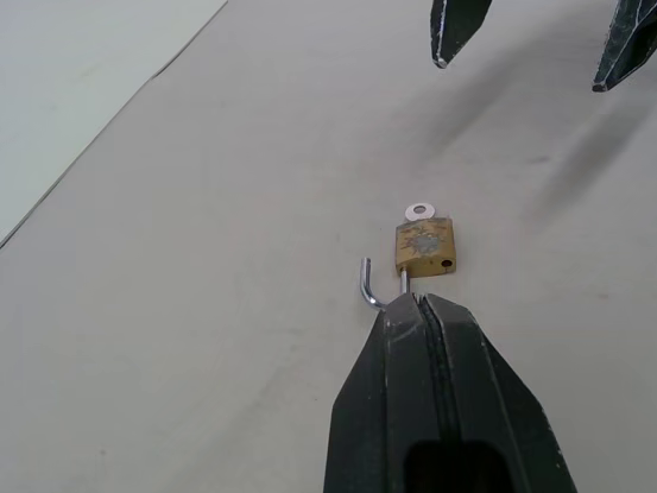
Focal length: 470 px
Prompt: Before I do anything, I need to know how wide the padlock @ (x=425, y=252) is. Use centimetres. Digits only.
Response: 2.2

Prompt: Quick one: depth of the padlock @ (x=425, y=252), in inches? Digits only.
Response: 6.7

